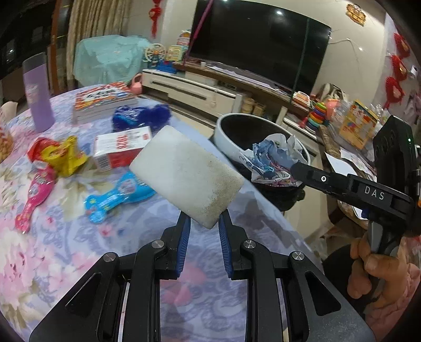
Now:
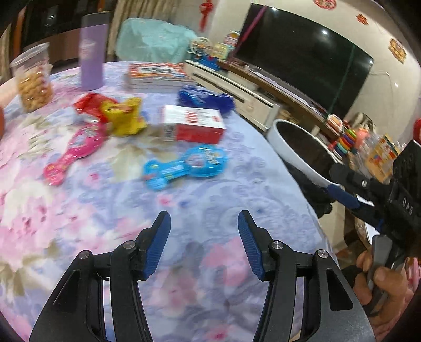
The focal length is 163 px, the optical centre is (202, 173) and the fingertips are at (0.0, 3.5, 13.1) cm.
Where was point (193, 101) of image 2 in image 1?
[127, 122]
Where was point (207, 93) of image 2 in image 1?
[139, 109]
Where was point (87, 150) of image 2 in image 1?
[41, 197]
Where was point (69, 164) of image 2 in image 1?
[31, 212]
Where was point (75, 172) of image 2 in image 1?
[37, 218]
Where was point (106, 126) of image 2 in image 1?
[53, 169]
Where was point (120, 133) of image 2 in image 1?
[65, 173]
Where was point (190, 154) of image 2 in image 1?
[123, 180]
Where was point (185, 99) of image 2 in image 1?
[118, 123]
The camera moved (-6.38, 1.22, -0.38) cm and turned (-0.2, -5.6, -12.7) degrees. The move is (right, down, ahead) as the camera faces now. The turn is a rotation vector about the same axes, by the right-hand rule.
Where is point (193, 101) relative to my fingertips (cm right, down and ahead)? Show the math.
Match in image 1: (127, 122)
Lens distortion: too large to triangulate
Estimated depth: about 25.0 cm
Right of the camera: about -1.4 cm
Down from the camera: about -11.8 cm
From the fingertips = (right, down, depth) - fingertips = (-1.4, -11.8, 25.0) - (0.0, 3.5, 13.1) = (-1.4, -15.3, 11.9) cm
Between the fingers? no
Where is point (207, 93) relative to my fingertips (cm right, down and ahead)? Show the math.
Match in image 1: (139, 109)
Lens distortion: too large to triangulate
Estimated depth: about 26.0 cm
Right of the camera: about 0.8 cm
Down from the camera: about -14.0 cm
From the fingertips = (right, down, depth) - fingertips = (0.8, -14.0, 26.0) - (0.0, 3.5, 13.1) = (0.8, -17.5, 12.9) cm
Between the fingers? no
